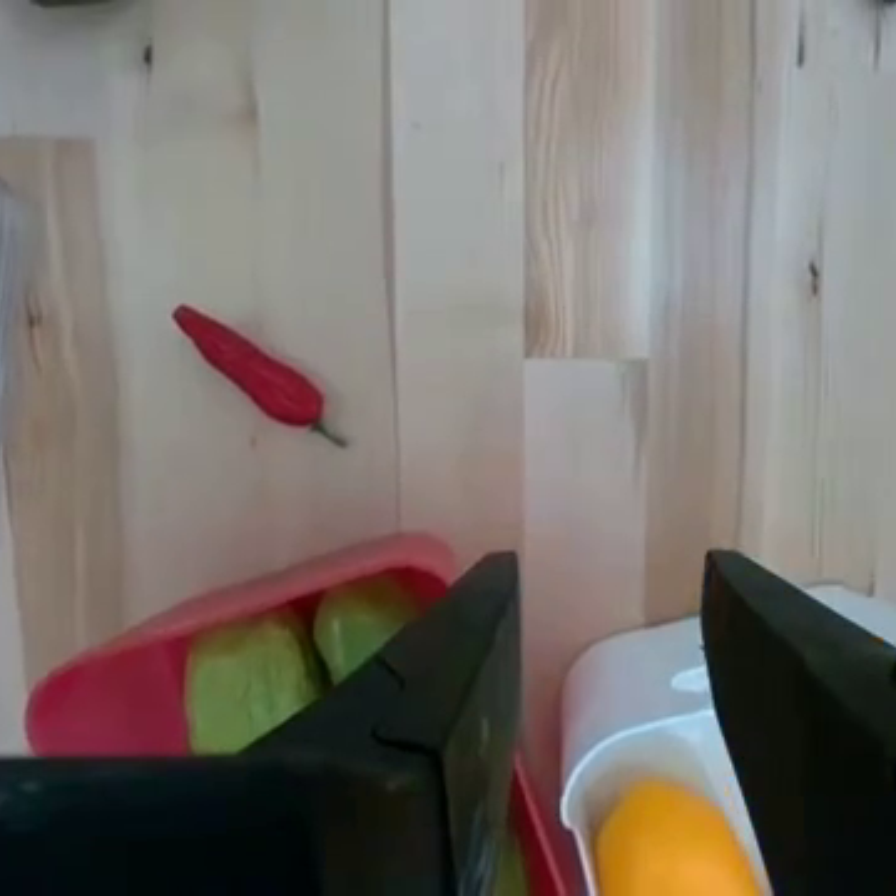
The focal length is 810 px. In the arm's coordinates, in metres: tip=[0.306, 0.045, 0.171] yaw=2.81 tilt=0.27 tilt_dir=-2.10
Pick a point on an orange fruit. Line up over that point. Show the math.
Orange fruit: pixel (670, 854)
Where the gripper would land: (542, 460)
Error right in the picture: about 0.040 m
Error up in the picture: about -0.125 m
Picture right, in the arm's axes = (cos(yaw), sin(yaw)) = (cos(2.81), sin(2.81)) = (-0.946, 0.326)
Picture up, in the arm's axes = (-sin(yaw), cos(yaw)) = (-0.326, -0.946)
Move = error right * picture right + error up * picture up = 0.040 * (-0.946, 0.326) + (-0.125) * (-0.326, -0.946) = (0.003, 0.131) m
Goal = tip + move = (0.306, 0.045) + (0.003, 0.131) = (0.309, 0.176) m
Length of the move = sqrt(0.003^2 + 0.131^2) = 0.131 m
Lined up before moving (within 0.02 m)? 0.131 >= 0.02, so no
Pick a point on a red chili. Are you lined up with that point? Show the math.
Red chili: pixel (272, 384)
Where the gripper would land: (542, 460)
Error right in the picture: about -0.093 m
Error up in the picture: about 0.026 m
Picture right, in the arm's axes = (cos(yaw), sin(yaw)) = (cos(2.81), sin(2.81)) = (-0.946, 0.326)
Picture up, in the arm's axes = (-sin(yaw), cos(yaw)) = (-0.326, -0.946)
Move = error right * picture right + error up * picture up = -0.093 * (-0.946, 0.326) + 0.026 * (-0.326, -0.946) = (0.080, -0.055) m
Goal = tip + move = (0.306, 0.045) + (0.080, -0.055) = (0.386, -0.010) m
Length of the move = sqrt(0.080^2 + (-0.055)^2) = 0.097 m
Lined up (within 0.02 m)? 0.097 >= 0.02, so no
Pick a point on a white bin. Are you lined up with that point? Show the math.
White bin: pixel (638, 700)
Where the gripper would land: (542, 460)
Error right in the picture: about 0.024 m
Error up in the picture: about -0.064 m
Picture right, in the arm's axes = (cos(yaw), sin(yaw)) = (cos(2.81), sin(2.81)) = (-0.946, 0.326)
Picture up, in the arm's axes = (-sin(yaw), cos(yaw)) = (-0.326, -0.946)
Move = error right * picture right + error up * picture up = 0.024 * (-0.946, 0.326) + (-0.064) * (-0.326, -0.946) = (-0.002, 0.068) m
Goal = tip + move = (0.306, 0.045) + (-0.002, 0.068) = (0.304, 0.113) m
Length of the move = sqrt((-0.002)^2 + 0.068^2) = 0.068 m
Lined up (within 0.02 m)? 0.068 >= 0.02, so no
